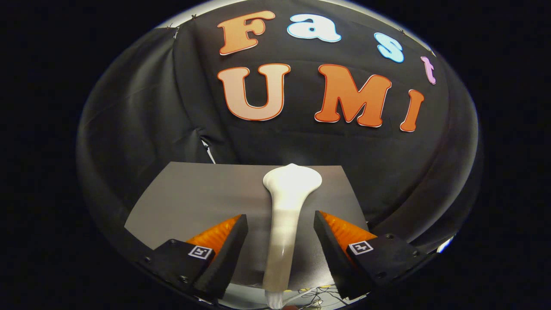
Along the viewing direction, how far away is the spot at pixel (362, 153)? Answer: 67.4 centimetres
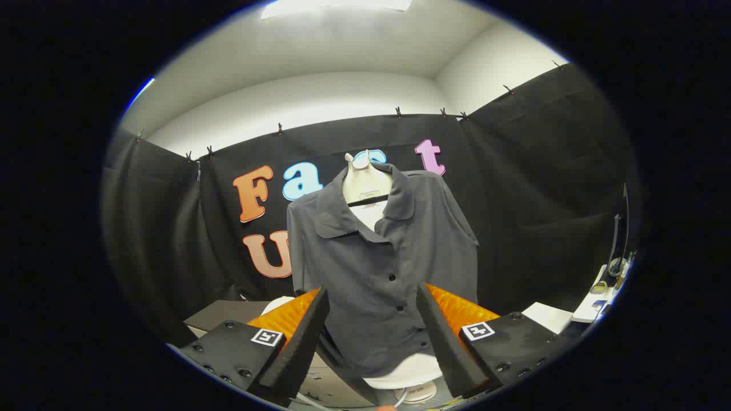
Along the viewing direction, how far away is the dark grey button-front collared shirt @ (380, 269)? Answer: 40.1 centimetres
